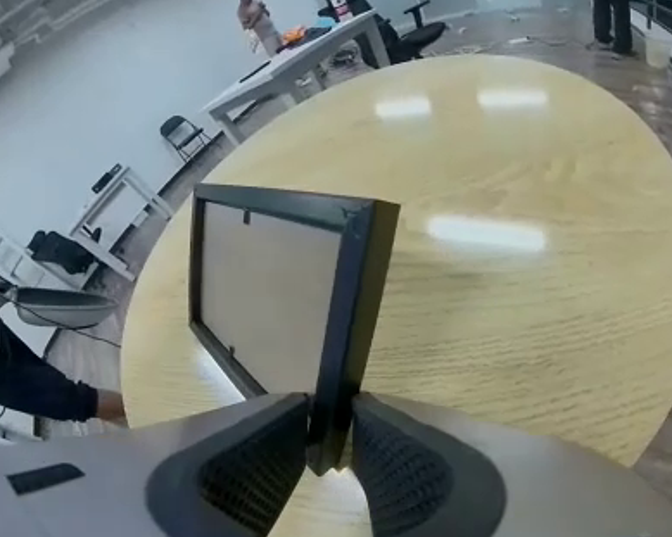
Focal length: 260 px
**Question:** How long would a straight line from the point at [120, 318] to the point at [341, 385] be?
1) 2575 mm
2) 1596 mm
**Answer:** 1)

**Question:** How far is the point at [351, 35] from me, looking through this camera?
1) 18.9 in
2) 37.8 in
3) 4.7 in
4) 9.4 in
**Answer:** 2)

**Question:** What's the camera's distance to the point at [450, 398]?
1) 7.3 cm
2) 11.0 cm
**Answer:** 2)

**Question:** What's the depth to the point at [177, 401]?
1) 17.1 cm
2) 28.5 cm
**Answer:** 1)

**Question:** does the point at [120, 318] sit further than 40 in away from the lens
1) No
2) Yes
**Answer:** 2)

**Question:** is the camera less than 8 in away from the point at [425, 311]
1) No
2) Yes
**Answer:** 2)

